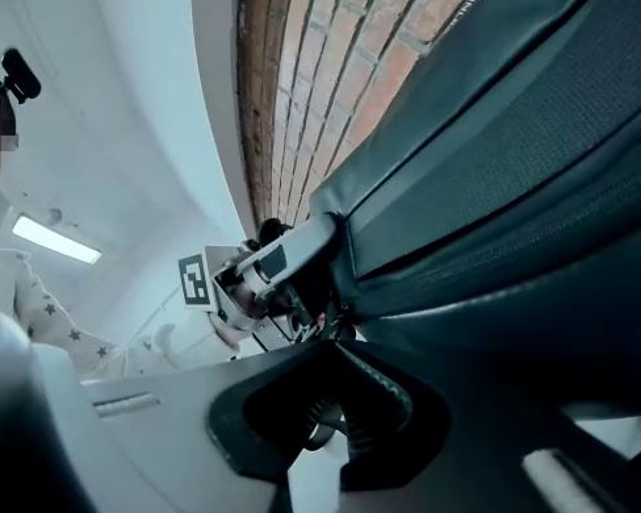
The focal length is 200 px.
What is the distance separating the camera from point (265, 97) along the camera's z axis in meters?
0.462

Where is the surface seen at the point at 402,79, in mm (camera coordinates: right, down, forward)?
(124, -280, 230)

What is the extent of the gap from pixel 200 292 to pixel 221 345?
0.245ft

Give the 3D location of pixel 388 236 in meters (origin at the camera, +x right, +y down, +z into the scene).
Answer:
(0.041, -0.012, 0.114)

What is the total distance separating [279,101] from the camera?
44.6cm

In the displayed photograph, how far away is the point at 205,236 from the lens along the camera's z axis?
2803 mm

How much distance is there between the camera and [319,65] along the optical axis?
0.296 metres

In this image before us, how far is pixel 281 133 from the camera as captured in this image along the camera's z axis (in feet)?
1.780

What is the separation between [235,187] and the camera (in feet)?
2.956

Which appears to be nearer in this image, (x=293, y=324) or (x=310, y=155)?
(x=293, y=324)

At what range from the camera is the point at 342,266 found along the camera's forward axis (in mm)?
163

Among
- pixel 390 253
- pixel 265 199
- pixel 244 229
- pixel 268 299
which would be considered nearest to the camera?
pixel 390 253

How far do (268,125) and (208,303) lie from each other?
1.938ft

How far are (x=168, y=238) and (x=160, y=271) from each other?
19.72 inches

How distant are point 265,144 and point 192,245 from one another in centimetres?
271.2

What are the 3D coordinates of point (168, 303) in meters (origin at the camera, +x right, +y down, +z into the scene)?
(-2.316, 0.726, 2.652)

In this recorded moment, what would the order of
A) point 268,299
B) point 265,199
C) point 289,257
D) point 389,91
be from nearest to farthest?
point 289,257, point 268,299, point 389,91, point 265,199

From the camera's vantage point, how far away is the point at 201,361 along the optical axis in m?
0.230

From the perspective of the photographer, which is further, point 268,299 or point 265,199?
point 265,199

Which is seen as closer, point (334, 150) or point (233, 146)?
point (334, 150)

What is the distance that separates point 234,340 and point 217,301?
2.71 inches

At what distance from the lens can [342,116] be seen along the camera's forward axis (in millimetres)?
364

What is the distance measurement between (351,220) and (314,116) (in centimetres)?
40.5
